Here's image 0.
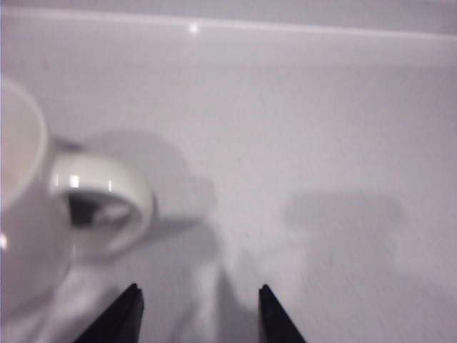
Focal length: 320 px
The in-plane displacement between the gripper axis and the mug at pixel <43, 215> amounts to 59 mm to the left and 8 mm up.
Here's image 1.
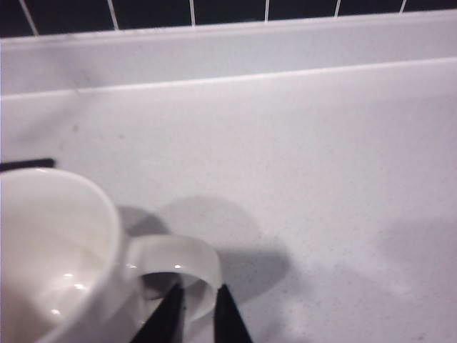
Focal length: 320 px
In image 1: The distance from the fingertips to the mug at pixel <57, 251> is 120 mm.
